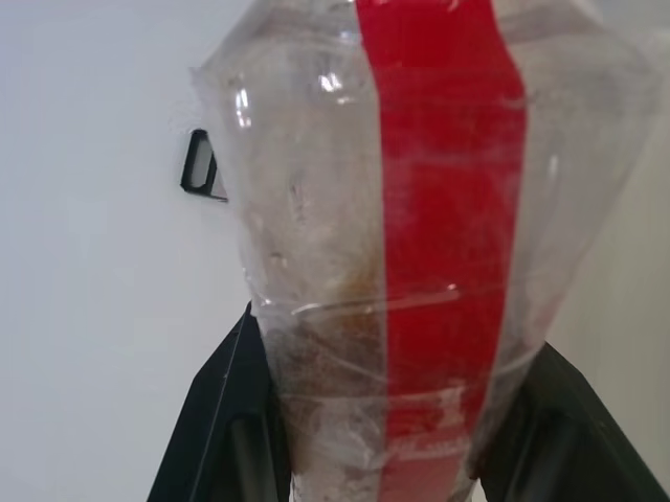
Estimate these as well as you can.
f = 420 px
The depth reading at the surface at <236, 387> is 6 cm.
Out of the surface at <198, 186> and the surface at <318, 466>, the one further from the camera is the surface at <198, 186>.
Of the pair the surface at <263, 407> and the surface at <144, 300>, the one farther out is the surface at <144, 300>.
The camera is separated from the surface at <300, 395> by 6 cm.
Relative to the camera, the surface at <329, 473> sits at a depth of 7 cm.
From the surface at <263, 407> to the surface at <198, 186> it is 45 cm.
